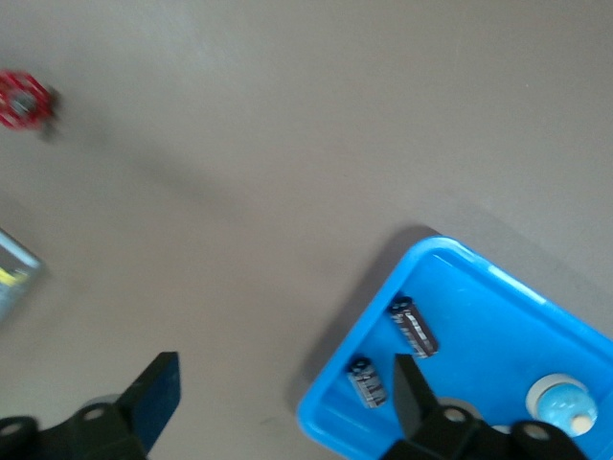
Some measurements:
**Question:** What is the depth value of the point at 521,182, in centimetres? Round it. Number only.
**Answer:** 38

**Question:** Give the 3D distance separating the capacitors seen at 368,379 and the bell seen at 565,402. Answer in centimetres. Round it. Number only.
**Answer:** 21

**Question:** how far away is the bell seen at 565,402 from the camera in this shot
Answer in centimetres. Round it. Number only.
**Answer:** 39

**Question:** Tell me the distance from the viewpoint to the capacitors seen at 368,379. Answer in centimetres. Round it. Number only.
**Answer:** 39

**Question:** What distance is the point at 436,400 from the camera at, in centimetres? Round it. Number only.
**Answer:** 12

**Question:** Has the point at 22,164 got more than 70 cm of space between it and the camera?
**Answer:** No

